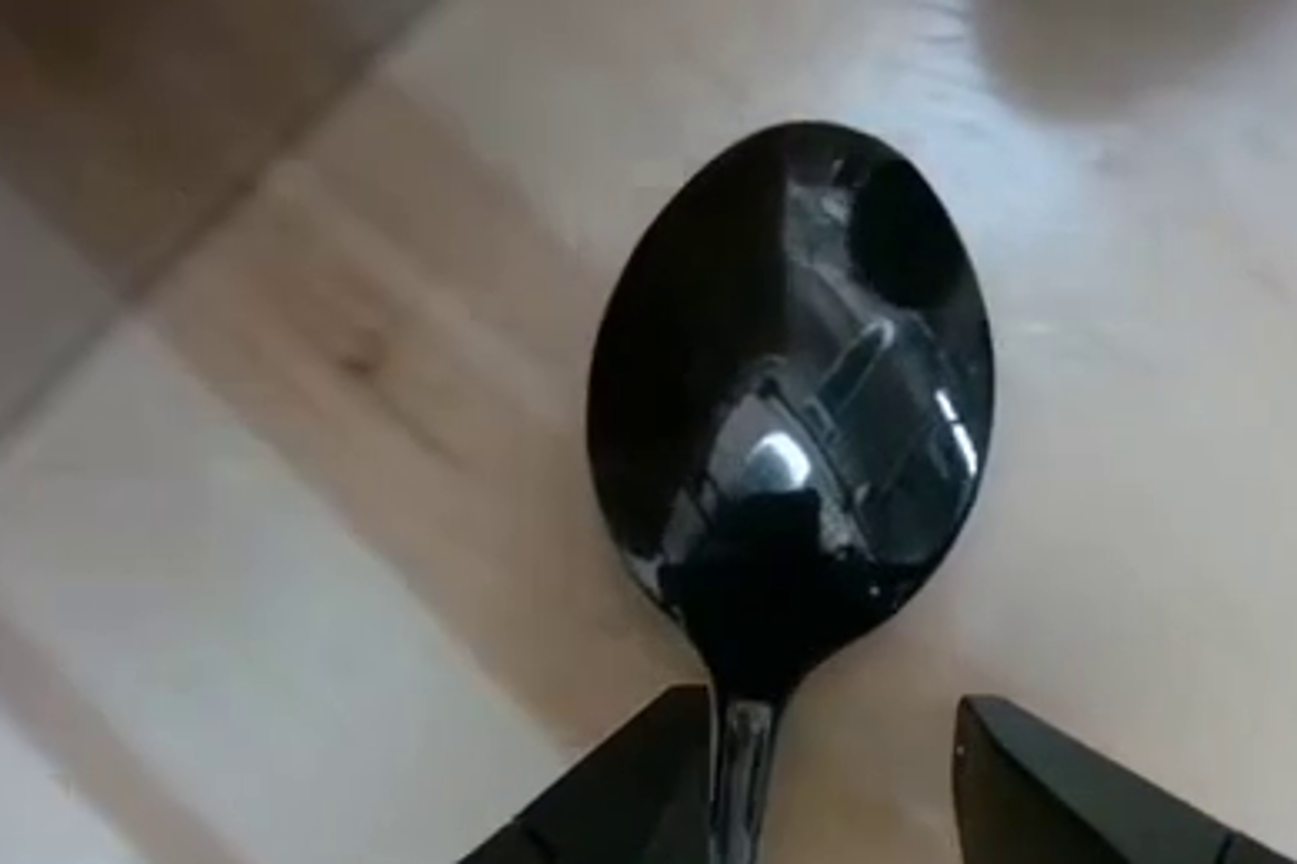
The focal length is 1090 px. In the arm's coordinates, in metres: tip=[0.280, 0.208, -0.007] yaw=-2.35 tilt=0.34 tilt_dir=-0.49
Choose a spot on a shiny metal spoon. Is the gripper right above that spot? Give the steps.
Shiny metal spoon: pixel (791, 398)
Going straight down, the gripper lands at: (843, 730)
Gap right in the picture: about -0.005 m
Gap up in the picture: about 0.033 m
Picture right, in the arm's axes = (cos(yaw), sin(yaw)) = (cos(-2.35), sin(-2.35)) = (-0.703, -0.711)
Picture up, in the arm's axes = (-sin(yaw), cos(yaw)) = (0.711, -0.703)
Move = gap right * picture right + gap up * picture up = -0.005 * (-0.703, -0.711) + 0.033 * (0.711, -0.703) = (0.027, -0.020) m
Goal = tip + move = (0.280, 0.208) + (0.027, -0.020) = (0.307, 0.188) m
Distance to move = sqrt(0.027^2 + (-0.020)^2) = 0.034 m
Lined up (within 0.02 m)? 0.034 >= 0.02, so no
